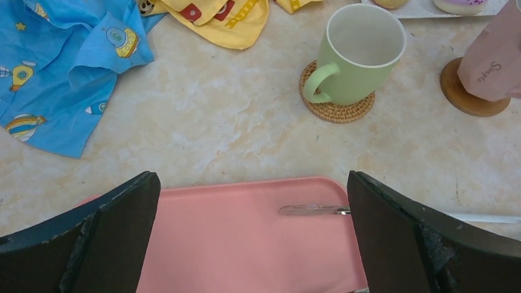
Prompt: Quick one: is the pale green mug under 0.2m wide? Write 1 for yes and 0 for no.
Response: 1

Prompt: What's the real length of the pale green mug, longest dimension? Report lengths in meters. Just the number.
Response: 0.114

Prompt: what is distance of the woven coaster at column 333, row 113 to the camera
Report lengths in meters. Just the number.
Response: 0.414

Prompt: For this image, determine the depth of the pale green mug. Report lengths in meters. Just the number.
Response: 0.379

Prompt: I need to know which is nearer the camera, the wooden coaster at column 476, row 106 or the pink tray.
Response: pink tray

